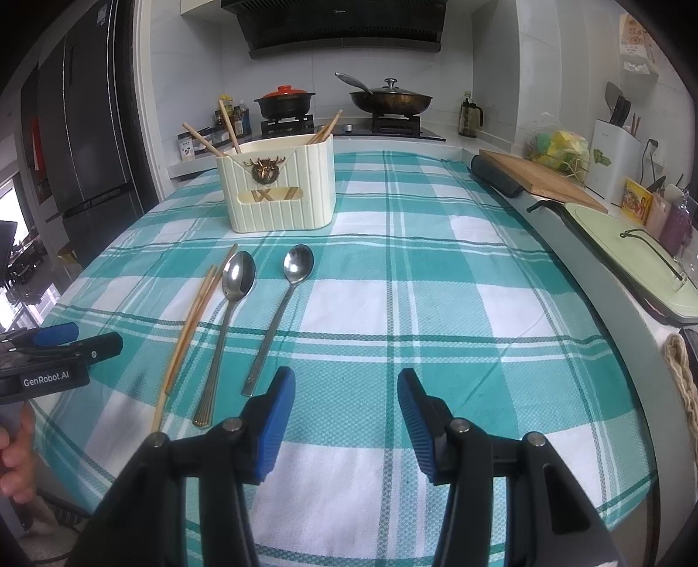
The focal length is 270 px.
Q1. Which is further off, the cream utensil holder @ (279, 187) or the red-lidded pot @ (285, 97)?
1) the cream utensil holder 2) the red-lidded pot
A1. 2) the red-lidded pot

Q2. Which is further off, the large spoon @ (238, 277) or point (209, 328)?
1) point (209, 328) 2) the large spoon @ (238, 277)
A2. 2) the large spoon @ (238, 277)

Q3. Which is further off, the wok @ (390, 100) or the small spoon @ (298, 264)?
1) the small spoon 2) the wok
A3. 2) the wok

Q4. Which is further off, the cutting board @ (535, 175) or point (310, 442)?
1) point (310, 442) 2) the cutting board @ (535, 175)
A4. 2) the cutting board @ (535, 175)

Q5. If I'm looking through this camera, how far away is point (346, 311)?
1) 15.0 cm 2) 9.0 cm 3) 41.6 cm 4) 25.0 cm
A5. 4) 25.0 cm

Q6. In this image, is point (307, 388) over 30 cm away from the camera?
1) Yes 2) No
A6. 2) No

